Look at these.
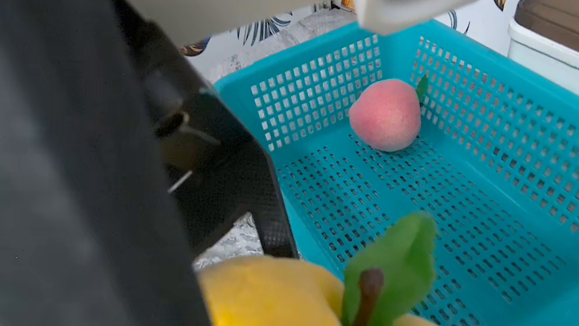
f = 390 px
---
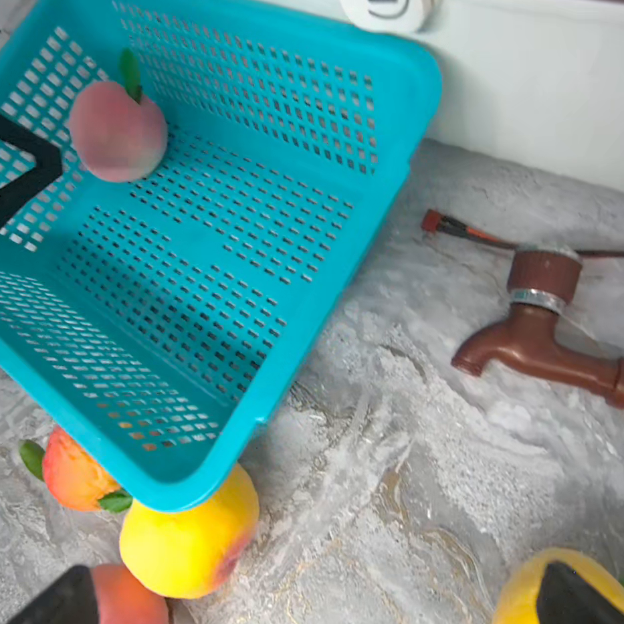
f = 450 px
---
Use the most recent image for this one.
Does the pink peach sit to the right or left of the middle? left
